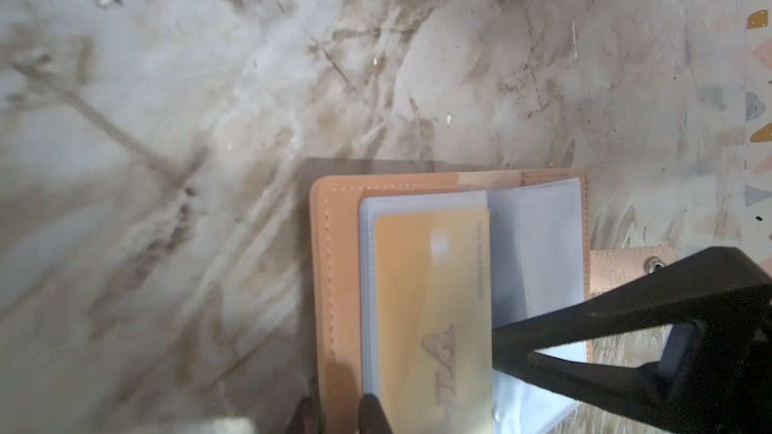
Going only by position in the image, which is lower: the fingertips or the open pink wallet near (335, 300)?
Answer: In the image, the fingertips appear lower than the open pink wallet near (335, 300).
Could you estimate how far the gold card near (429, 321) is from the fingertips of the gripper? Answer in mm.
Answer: 36 millimetres.
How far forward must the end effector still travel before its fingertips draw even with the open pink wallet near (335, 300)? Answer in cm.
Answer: 1.2 centimetres.
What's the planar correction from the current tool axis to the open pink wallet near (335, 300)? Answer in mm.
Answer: 1 millimetre left and 26 millimetres up.
